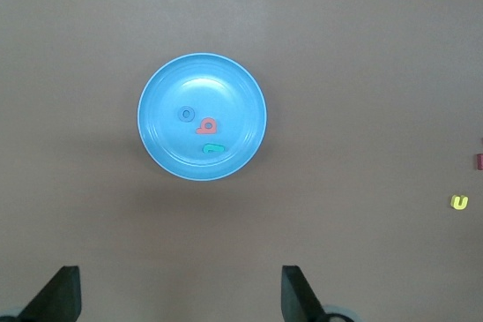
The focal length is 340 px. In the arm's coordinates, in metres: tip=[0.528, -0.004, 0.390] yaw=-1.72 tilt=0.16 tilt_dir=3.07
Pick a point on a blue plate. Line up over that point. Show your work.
Blue plate: at (202, 117)
Where the gripper would land: (193, 123)
Gap right in the picture ~ 0.014 m
Gap up in the picture ~ 0.008 m
Picture right, in the arm's axes = (cos(yaw), sin(yaw)) = (cos(-1.72), sin(-1.72)) = (-0.149, -0.989)
Picture up, in the arm's axes = (-sin(yaw), cos(yaw)) = (0.989, -0.149)
Move = gap right * picture right + gap up * picture up = 0.014 * (-0.149, -0.989) + 0.008 * (0.989, -0.149) = (0.006, -0.015) m
Goal = tip + move = (0.528, -0.004) + (0.006, -0.015) = (0.534, -0.019) m
Distance to move = sqrt(0.006**2 + (-0.015)**2) = 0.016 m
Lined up before moving (within 0.02 m)? 0.016 < 0.02, so yes
